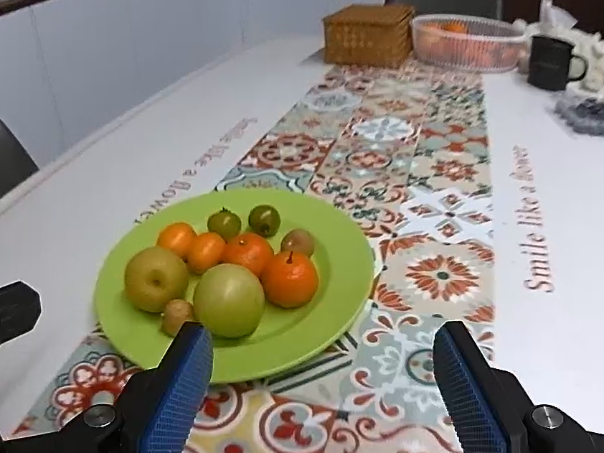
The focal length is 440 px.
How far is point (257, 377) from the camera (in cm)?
24.9
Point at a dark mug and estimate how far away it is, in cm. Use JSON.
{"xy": [549, 67], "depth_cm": 70.9}
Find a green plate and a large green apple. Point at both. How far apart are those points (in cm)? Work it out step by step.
Green plate: pixel (286, 336), depth ≈ 28.4 cm
Large green apple: pixel (227, 297), depth ≈ 27.6 cm
Offset in the image plane ≈ 4.6 cm
Depth offset = 28.4 - 27.6 = 0.8 cm
Total distance = sqrt(offset in the image plane^2 + depth offset^2) = sqrt(4.6^2 + 0.8^2) = 4.7 cm
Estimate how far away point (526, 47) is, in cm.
80.6
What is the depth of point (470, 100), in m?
0.679
